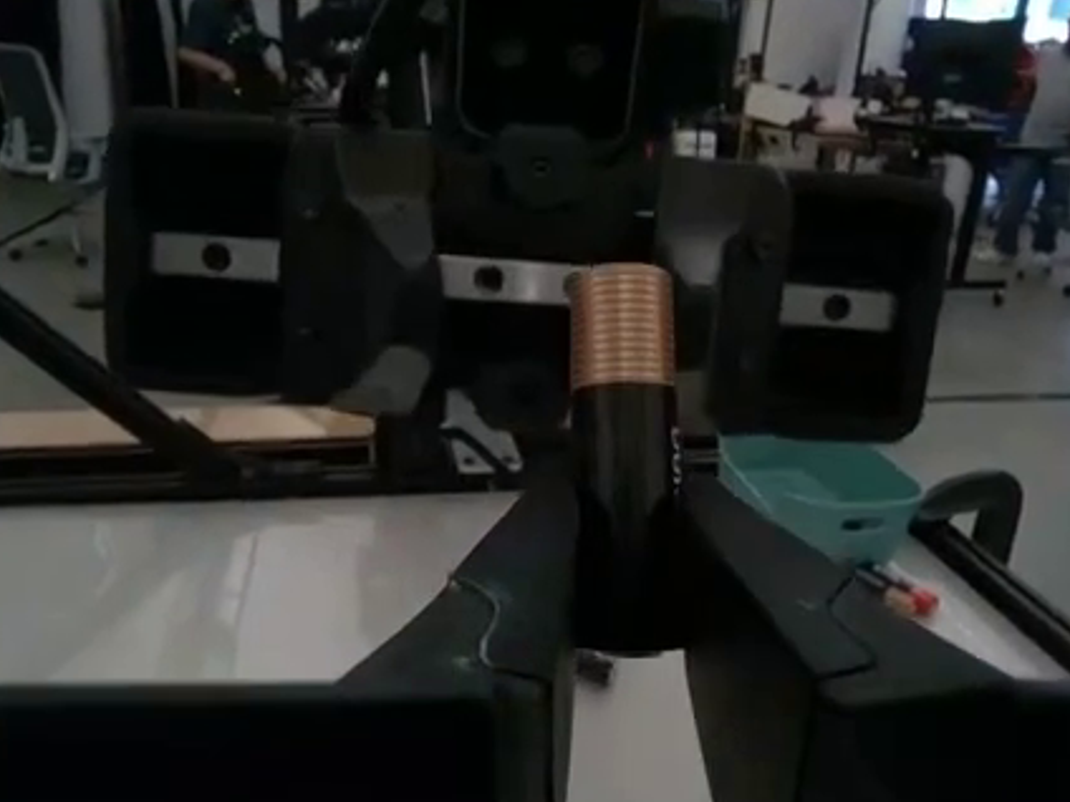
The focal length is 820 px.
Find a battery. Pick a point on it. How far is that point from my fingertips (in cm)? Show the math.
Where the fingertips would meet: pixel (619, 508), depth ≈ 10.9 cm
Battery: pixel (614, 379), depth ≈ 10.5 cm
Forward = object depth − fingertip depth = 10.5 − 10.9 = -0.4 cm
Right of the fingertips ≈ -0.1 cm
Down from the fingertips ≈ -1.7 cm
Distance = √(forward² + right² + down²) = √((-0.4)² + (-0.1)² + (-1.7)²) = 1.7 cm
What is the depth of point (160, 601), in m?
0.477
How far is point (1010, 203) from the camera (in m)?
4.523
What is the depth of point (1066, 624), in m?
0.489
